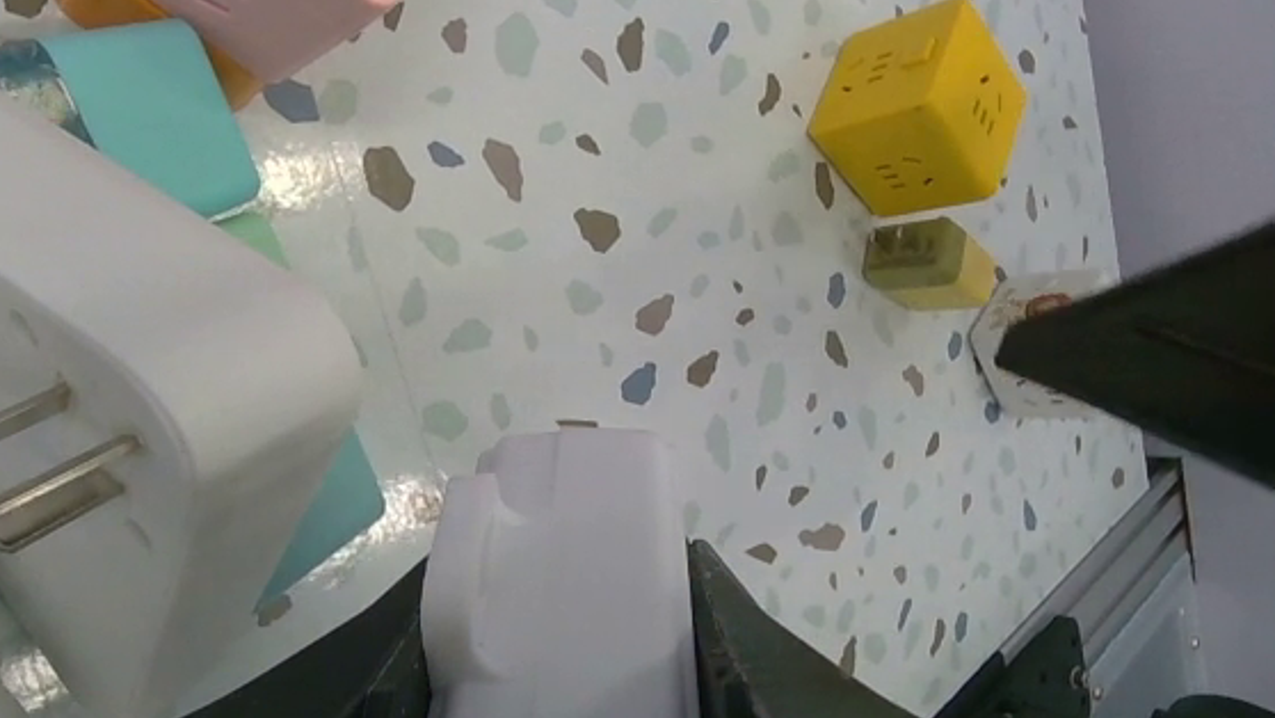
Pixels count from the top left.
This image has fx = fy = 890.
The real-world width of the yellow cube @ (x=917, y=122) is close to eight centimetres.
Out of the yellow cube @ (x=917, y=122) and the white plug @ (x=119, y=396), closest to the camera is the white plug.
